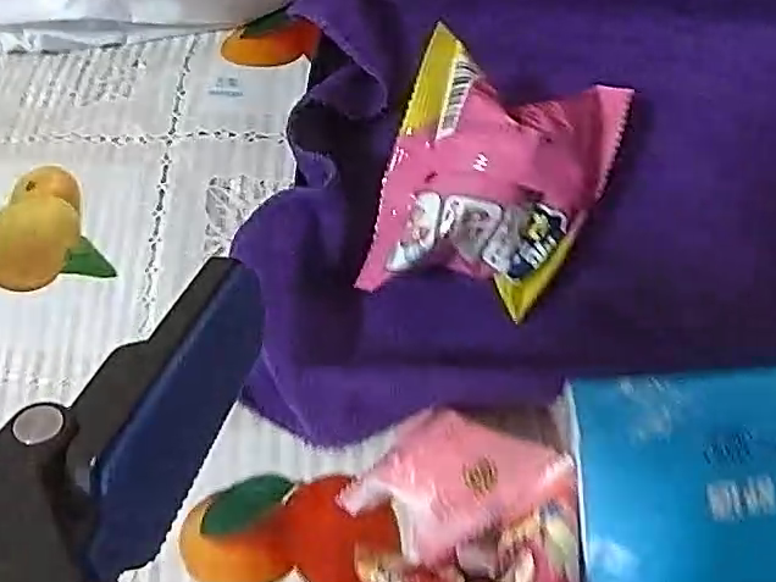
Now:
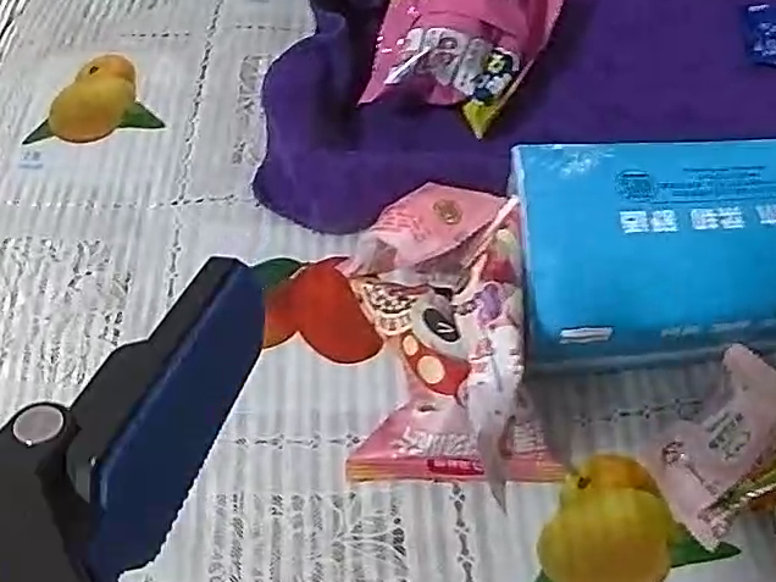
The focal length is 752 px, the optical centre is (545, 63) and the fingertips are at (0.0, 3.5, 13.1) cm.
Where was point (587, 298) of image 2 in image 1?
out of view
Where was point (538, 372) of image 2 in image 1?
out of view
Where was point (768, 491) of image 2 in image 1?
out of view
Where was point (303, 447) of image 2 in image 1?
out of view
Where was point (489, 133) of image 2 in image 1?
[530, 315]
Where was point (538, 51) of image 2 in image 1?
[592, 201]
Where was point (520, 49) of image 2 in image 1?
[569, 204]
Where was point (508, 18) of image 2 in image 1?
[554, 175]
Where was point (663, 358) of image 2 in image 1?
out of view
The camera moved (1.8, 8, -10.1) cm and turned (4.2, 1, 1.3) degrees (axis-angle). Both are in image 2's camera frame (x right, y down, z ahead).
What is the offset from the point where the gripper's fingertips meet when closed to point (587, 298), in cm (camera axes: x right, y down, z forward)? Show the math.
Same point in image 1: out of view, so can't triangulate
Depth by eye: about 26.1 cm
Right of the camera: about 1.5 cm
Down from the camera: about 8.5 cm
Offset = (right, down, depth) - fingertips = (1.5, 8.5, 26.1) - (0.0, 3.5, 13.1) = (1.5, 5.0, 13.0) cm
Between the fingers? no
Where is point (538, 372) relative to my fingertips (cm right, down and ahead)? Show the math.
Same point in image 1: out of view, so can't triangulate
Depth by eye: about 28.3 cm
Right of the camera: about -0.3 cm
Down from the camera: about 12.4 cm
Offset = (right, down, depth) - fingertips = (-0.3, 12.4, 28.3) - (0.0, 3.5, 13.1) = (-0.3, 8.9, 15.2) cm
Between the fingers? no
